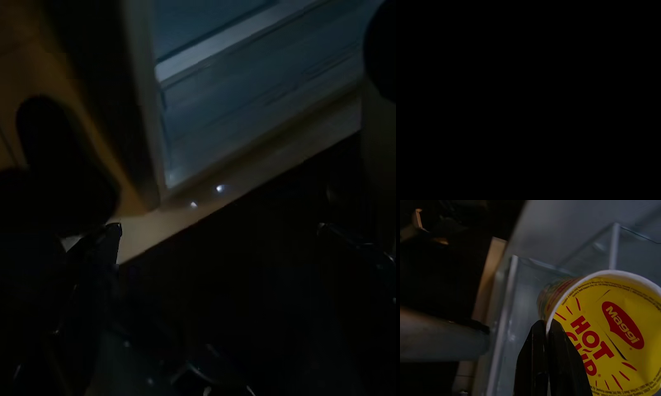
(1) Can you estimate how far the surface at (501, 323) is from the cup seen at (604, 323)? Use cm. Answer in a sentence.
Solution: Going straight from the cup seen at (604, 323) to the surface at (501, 323) covers 32.4 cm.
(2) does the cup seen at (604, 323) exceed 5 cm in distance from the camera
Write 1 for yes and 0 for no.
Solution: 1
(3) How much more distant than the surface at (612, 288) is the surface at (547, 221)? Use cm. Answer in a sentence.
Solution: The difference in camera distance, the surface at (547, 221) minus the surface at (612, 288), is 16.3 cm.
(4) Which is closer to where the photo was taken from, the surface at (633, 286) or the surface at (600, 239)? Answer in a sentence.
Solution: In the depth comparison of the surface at (633, 286) and the surface at (600, 239), the closer one is the surface at (633, 286).
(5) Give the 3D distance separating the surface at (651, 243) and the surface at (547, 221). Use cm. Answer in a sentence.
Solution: From the surface at (651, 243) to the surface at (547, 221) it is 19.6 cm.
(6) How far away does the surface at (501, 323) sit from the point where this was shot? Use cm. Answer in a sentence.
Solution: The camera is separated from the surface at (501, 323) by 41.8 cm.
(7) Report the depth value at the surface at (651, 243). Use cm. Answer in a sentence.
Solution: The range from the camera to the surface at (651, 243) is 30.2 cm.
